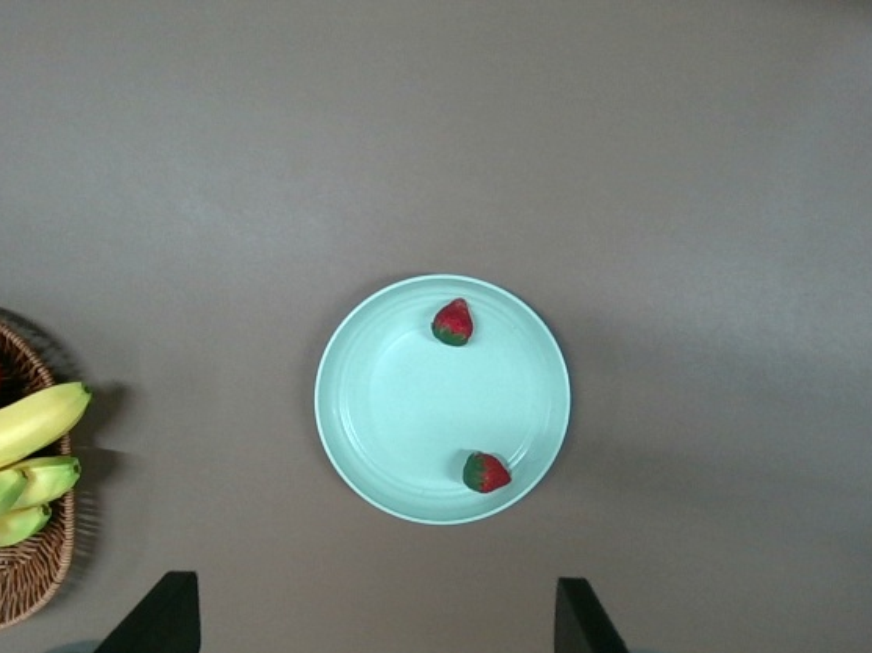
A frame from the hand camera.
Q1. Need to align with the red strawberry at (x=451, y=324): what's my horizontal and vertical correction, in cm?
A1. 3.6 centimeters right and 7.9 centimeters up

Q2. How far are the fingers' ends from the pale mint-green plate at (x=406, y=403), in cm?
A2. 33.4 centimeters

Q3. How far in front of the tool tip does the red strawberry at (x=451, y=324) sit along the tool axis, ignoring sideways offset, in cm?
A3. 30.0 centimeters

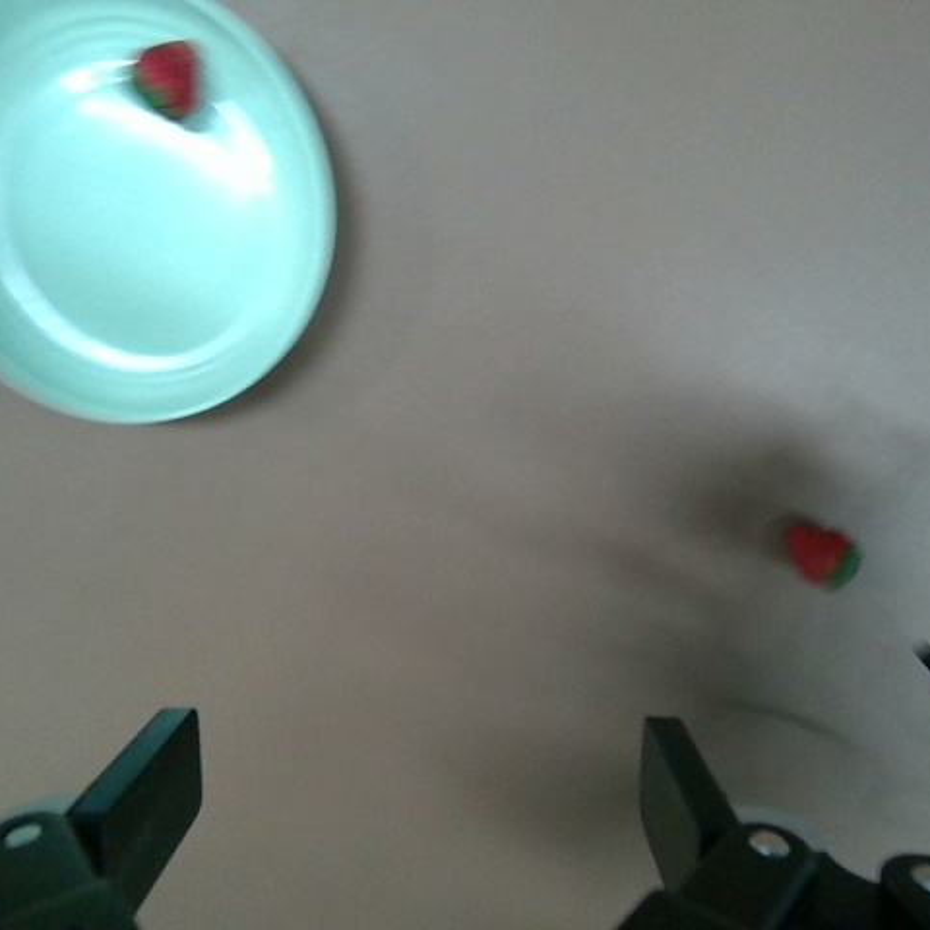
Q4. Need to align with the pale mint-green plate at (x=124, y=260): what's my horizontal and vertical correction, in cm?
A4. 16.0 centimeters left and 14.9 centimeters up

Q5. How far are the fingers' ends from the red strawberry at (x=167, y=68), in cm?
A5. 31.5 centimeters

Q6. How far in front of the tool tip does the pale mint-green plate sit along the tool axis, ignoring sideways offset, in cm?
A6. 21.8 centimeters

